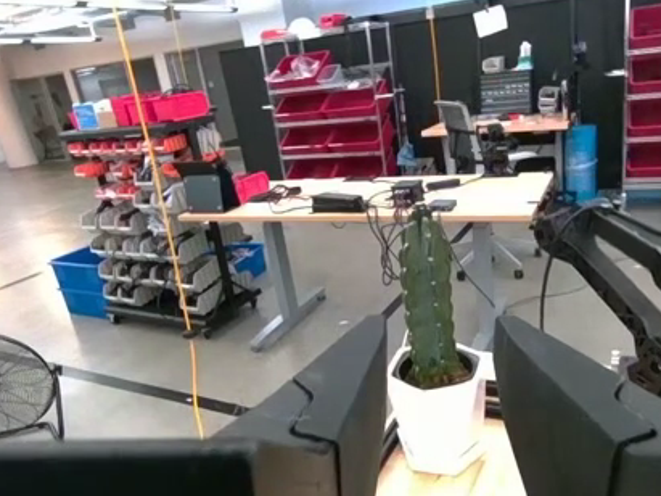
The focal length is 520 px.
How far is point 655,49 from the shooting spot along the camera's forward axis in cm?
374.3

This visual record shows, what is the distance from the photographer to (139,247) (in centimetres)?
319.1

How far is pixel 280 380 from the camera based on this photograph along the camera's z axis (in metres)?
2.633

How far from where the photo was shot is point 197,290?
10.161 feet

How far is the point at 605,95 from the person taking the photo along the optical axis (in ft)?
13.670

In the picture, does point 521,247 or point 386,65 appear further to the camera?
point 386,65

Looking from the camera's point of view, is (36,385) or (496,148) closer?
(36,385)

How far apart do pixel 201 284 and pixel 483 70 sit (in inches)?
134.52

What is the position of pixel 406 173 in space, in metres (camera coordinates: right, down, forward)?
(0.766, -0.747, 5.170)

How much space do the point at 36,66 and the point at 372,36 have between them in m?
3.637

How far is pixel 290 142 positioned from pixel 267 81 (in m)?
0.691

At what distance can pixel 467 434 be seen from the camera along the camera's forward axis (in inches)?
27.27

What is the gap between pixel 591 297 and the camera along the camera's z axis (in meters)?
2.819

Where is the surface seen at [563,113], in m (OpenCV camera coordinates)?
(1.967, -1.136, 4.182)

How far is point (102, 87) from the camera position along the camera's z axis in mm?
5993

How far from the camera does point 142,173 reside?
3.016 meters

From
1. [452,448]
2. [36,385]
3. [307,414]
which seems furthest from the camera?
[36,385]

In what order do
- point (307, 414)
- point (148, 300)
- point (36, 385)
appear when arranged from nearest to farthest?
point (307, 414), point (36, 385), point (148, 300)

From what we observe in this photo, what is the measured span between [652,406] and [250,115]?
6242 mm

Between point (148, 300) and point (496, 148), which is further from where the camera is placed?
point (148, 300)

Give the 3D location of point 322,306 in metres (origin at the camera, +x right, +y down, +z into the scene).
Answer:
(-0.041, 0.379, 3.394)

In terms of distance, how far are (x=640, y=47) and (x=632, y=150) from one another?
80.9 centimetres

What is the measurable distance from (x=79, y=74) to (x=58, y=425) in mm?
4661
